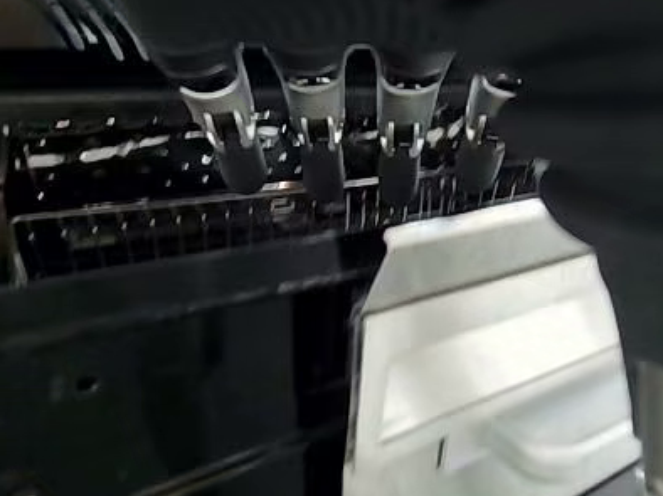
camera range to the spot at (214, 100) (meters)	0.134
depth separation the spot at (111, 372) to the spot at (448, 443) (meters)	0.040
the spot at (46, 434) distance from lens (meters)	0.167
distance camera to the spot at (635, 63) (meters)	0.052
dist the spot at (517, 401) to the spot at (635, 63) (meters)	0.185
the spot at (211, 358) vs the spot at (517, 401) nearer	spot at (211, 358)
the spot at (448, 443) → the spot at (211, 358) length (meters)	0.103
